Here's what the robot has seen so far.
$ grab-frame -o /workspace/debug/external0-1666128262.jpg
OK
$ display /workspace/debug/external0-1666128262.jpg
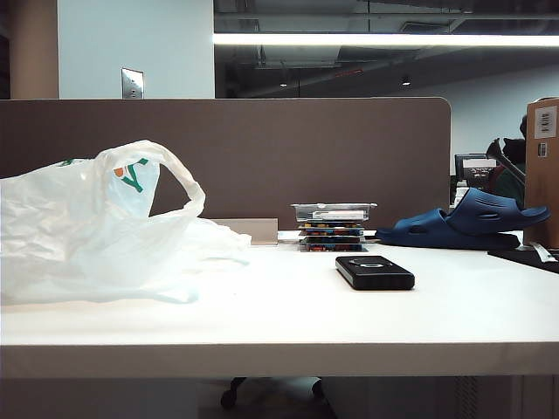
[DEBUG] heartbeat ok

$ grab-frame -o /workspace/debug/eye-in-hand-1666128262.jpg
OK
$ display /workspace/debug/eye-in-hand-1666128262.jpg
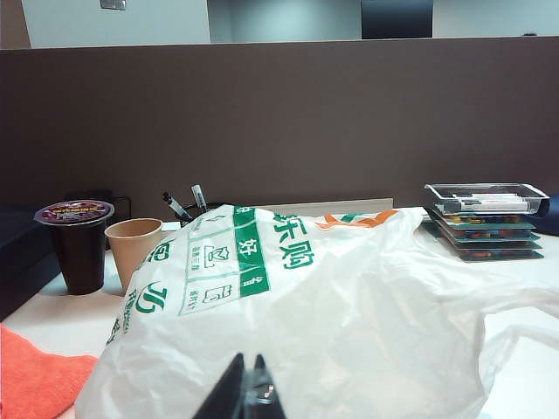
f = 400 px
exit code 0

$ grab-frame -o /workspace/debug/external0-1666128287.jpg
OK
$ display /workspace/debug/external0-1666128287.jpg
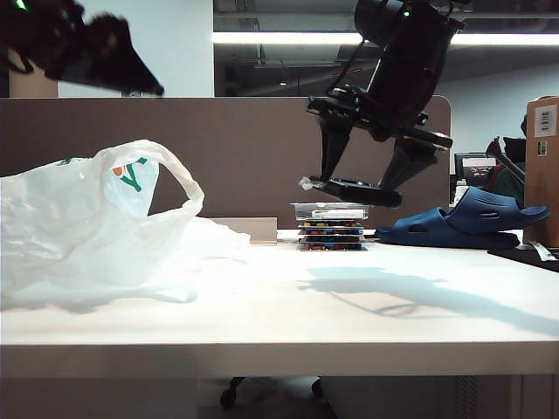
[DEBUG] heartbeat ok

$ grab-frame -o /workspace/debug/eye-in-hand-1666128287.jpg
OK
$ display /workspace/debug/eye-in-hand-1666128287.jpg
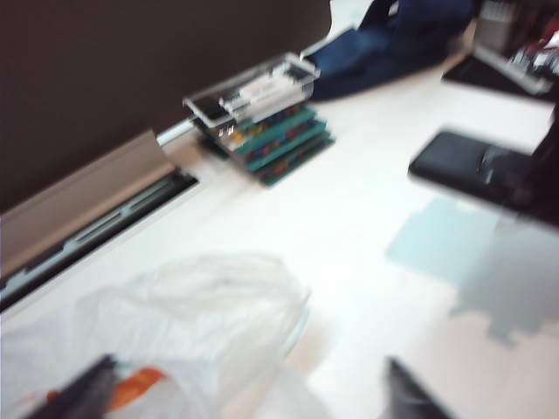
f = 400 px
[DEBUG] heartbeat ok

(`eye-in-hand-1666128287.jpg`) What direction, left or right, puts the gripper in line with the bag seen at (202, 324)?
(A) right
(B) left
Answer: B
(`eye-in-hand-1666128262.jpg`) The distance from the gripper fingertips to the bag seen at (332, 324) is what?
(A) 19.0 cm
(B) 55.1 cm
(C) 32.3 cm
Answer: A
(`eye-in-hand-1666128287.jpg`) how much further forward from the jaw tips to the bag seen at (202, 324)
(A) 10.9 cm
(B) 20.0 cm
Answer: B
